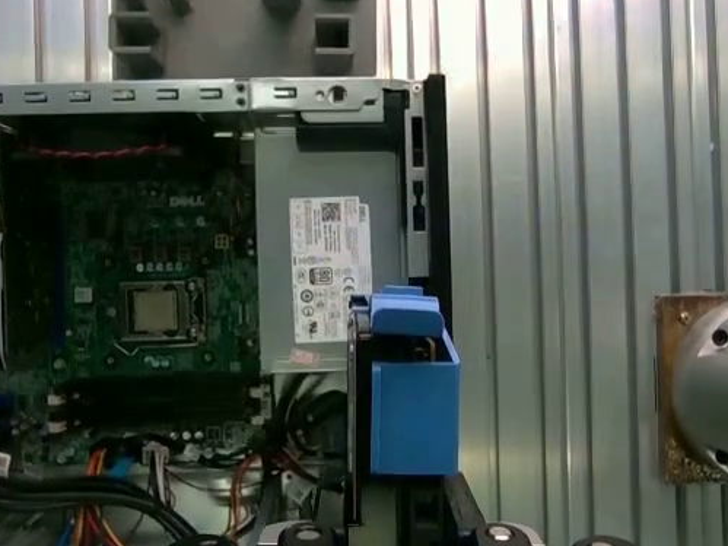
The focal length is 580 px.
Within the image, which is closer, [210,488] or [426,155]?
[426,155]

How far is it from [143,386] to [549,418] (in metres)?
0.326

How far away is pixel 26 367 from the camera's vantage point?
43.6cm

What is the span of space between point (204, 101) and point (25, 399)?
0.295 m

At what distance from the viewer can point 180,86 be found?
288 millimetres

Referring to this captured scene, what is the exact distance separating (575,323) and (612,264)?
5.8 centimetres

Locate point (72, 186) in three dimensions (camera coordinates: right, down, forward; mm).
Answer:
(-224, -67, 437)

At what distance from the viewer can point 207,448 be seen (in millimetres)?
438

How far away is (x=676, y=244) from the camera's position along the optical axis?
1.588 ft

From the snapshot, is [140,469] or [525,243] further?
[525,243]

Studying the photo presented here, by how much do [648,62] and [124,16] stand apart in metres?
0.419

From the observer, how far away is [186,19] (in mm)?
450

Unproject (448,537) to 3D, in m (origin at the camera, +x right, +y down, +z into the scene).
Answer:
(0.019, 0.058, 0.127)

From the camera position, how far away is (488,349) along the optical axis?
47.7 centimetres

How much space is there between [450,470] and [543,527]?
0.411 m

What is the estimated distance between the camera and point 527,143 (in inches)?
18.72

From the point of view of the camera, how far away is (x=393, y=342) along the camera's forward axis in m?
0.136

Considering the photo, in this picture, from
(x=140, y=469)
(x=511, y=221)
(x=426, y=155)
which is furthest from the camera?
(x=511, y=221)

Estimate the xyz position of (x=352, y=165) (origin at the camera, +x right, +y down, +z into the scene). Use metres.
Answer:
(-0.006, -0.058, 0.310)

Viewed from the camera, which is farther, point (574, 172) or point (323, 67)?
point (574, 172)

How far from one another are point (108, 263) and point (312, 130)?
228 millimetres

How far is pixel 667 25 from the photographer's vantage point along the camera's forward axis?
48.1cm

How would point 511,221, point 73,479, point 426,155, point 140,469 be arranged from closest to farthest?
1. point 426,155
2. point 73,479
3. point 140,469
4. point 511,221
